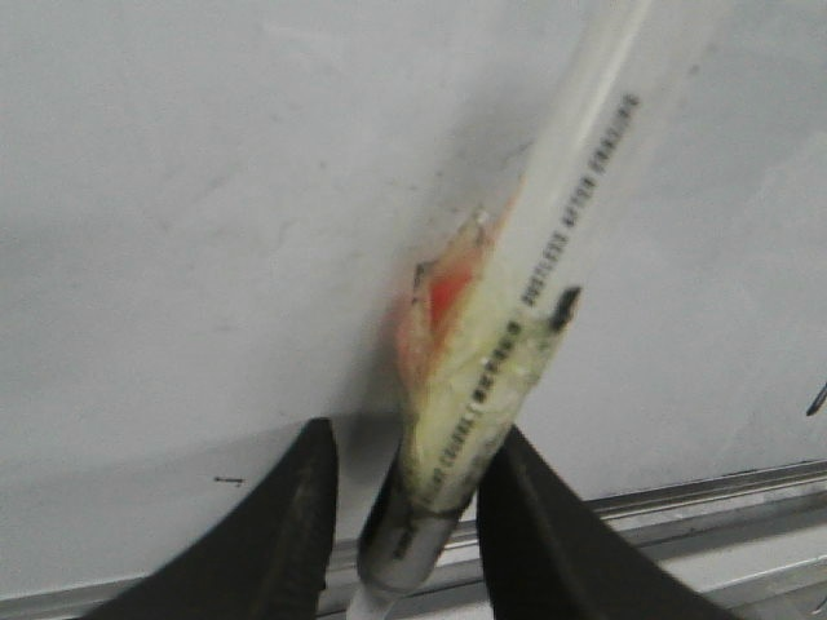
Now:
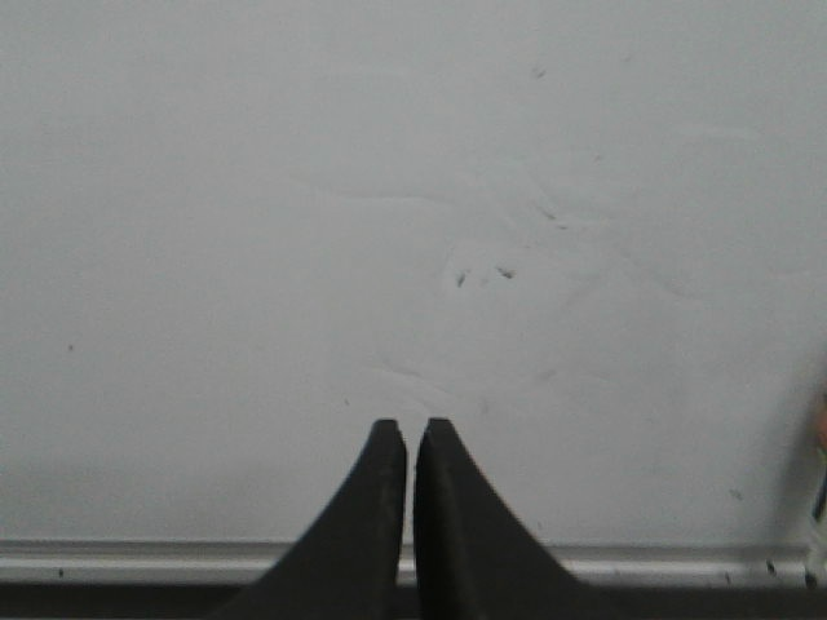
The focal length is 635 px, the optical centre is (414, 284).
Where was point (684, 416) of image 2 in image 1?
[22, 313]
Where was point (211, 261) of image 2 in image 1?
out of view
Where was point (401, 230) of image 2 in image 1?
out of view
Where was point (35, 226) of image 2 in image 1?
out of view
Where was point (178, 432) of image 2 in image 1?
out of view
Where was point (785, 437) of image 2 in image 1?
[325, 349]
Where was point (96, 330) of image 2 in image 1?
out of view
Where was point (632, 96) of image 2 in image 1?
out of view
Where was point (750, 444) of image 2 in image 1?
[239, 371]
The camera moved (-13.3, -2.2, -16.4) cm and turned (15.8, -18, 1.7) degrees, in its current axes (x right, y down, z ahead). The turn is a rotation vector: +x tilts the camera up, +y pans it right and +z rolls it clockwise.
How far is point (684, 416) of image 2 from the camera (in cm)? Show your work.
In image 1: (22, 313)
Lens distortion: small
Corrected for the turn = (22, 313) rotated by (-15.8, 18, -1.7) degrees = (251, 489)
Parallax in x = 251 - 684 = -433 px
Pixels from centre = 251 - 414 = -163 px
Depth = (focal length × move right - pixels from centre × move ahead) / parallax = (635 × (-13.3) - (-163) × (-16.4)) / (-433) = (-8445.5 - 2673.2) / (-433) = -11118.7 / (-433) = 25.7 cm
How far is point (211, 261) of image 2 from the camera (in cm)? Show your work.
In image 1: out of view, so can't triangulate
Estimated depth ≈ 24.1 cm
